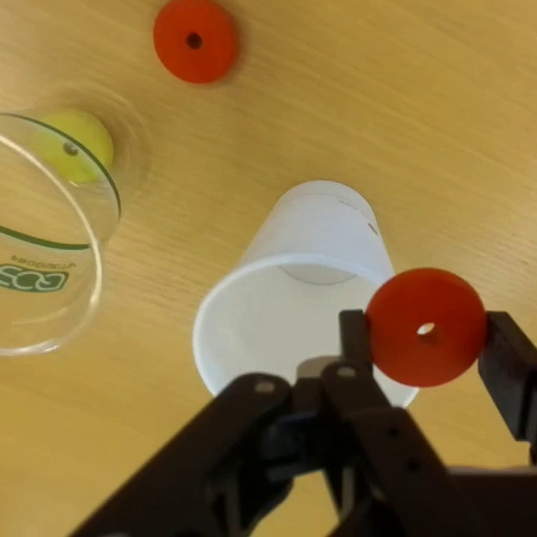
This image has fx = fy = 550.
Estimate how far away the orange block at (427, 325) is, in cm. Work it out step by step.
Real size ≈ 3.6 cm
Endpoints: (419, 268), (436, 386)
Apparent size = √((436 − 419)² + (386 − 268)²) = 119 px
Distance from the camera = focal length × real size ÷ apparent size = 550 × 3.6 ÷ 119 = 16.6 cm
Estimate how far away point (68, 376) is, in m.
0.368
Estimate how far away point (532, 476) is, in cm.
9.5
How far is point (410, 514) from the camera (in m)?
0.075
